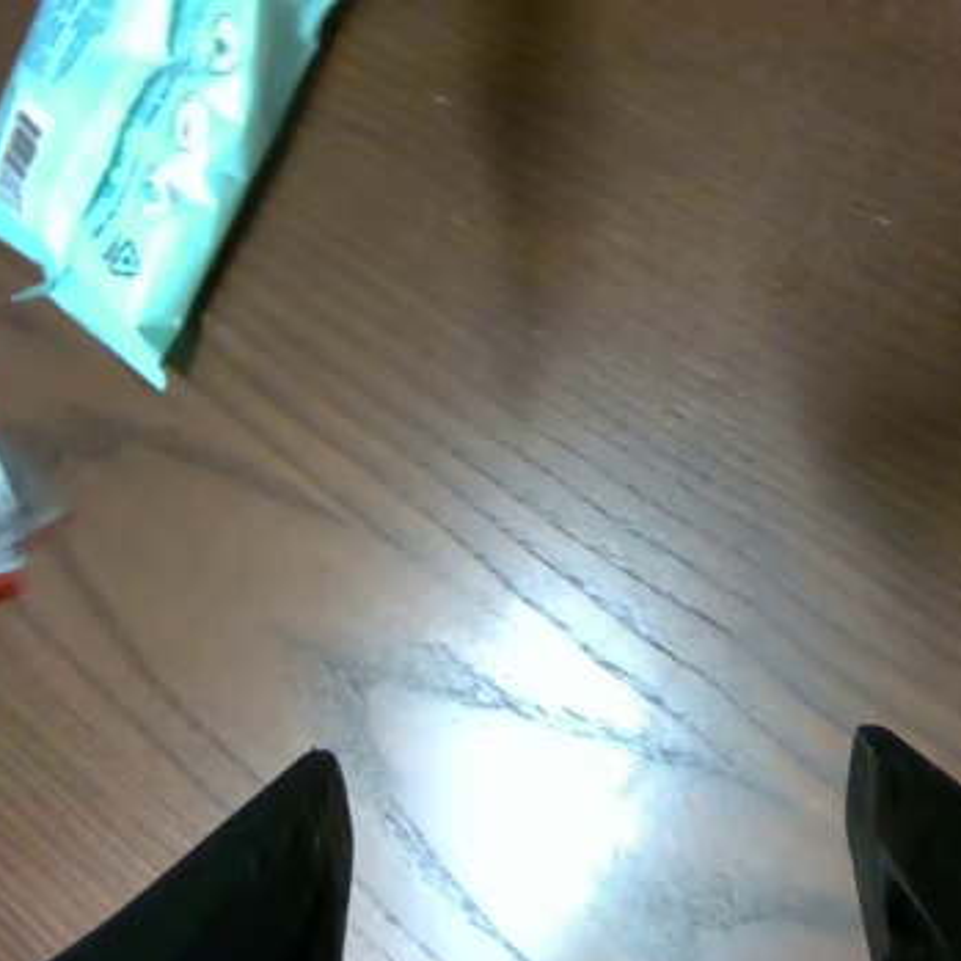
<question>Relative to my fingertips, how far to the side is the teal packet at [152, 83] (mm)? Answer in JSON. Positive means right.</question>
<answer>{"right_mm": -97}</answer>
<question>How far does the TCP still need to travel forward to reach the level of the teal packet (mm)? Answer in JSON.</question>
<answer>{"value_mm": 149}</answer>
